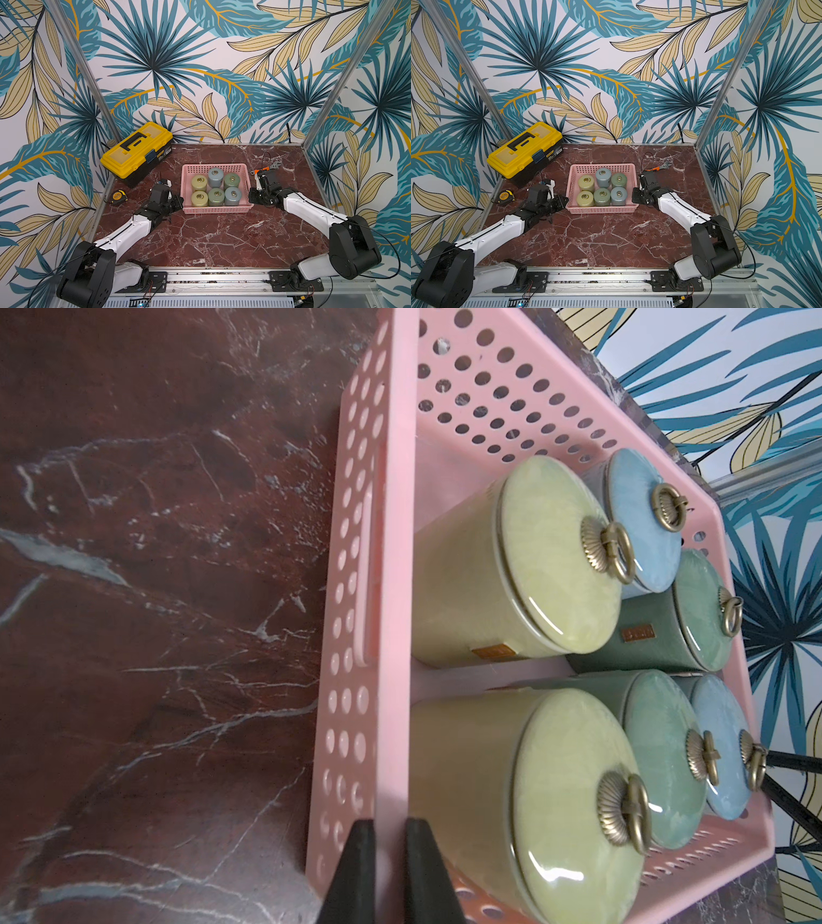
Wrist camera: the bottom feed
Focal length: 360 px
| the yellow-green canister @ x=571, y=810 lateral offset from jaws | 2 inches to the right |
